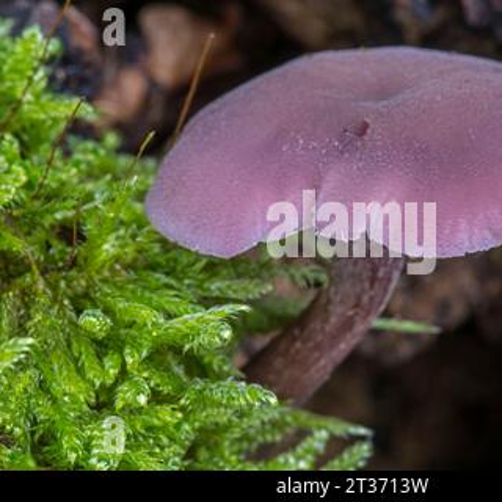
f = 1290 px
the point at x=93, y=80/the point at x=226, y=159 closer to camera - The point at x=226, y=159.
3D distance between the mushroom stem at x=327, y=328 and the point at x=407, y=68 - 0.023m.
the point at x=93, y=80 ↔ the mushroom at x=386, y=156 distance - 0.047m.
